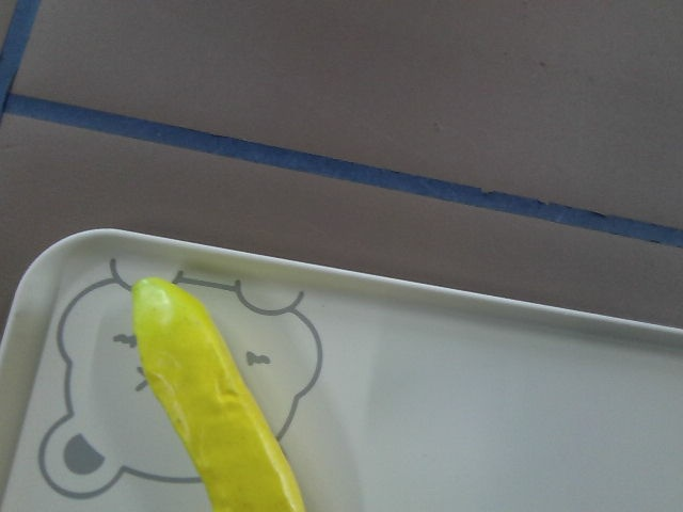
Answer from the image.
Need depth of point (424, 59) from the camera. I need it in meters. 0.258 m
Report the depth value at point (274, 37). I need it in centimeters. 24.9 cm
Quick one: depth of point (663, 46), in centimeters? 27.8 cm
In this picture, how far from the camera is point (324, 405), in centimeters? 22.1 cm
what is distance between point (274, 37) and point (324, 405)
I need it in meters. 0.181 m
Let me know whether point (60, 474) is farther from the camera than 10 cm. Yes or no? Yes
